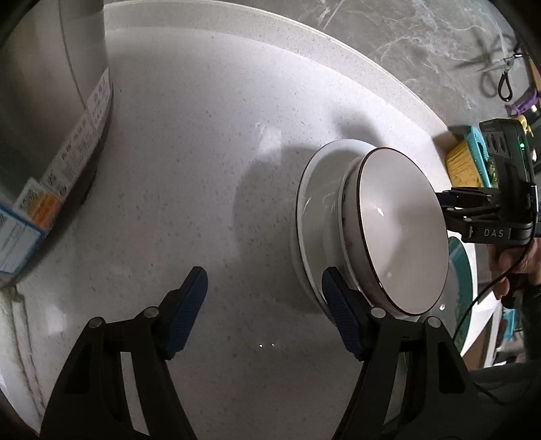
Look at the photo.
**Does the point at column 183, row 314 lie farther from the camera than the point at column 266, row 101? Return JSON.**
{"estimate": false}

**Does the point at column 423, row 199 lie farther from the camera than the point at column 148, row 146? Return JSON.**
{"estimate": false}

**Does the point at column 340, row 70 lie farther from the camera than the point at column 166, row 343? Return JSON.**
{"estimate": true}

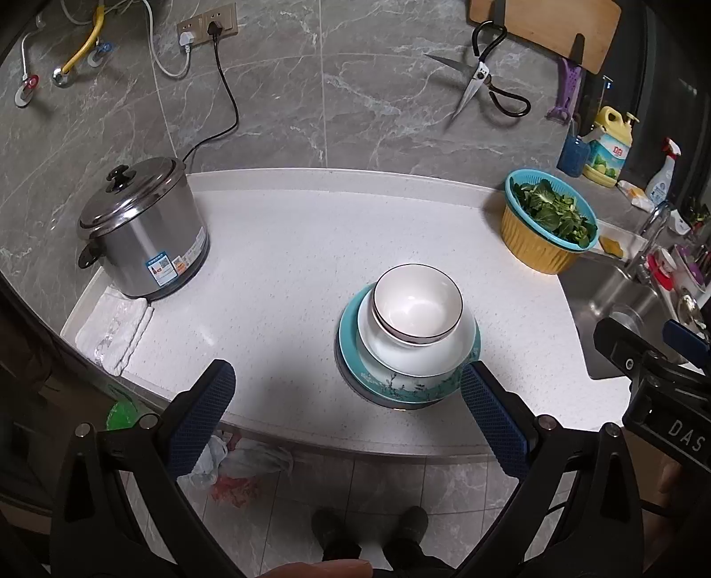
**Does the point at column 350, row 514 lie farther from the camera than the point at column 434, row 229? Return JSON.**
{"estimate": true}

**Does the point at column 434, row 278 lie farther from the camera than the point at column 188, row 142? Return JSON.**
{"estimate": false}

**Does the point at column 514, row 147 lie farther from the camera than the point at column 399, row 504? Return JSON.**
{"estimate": false}

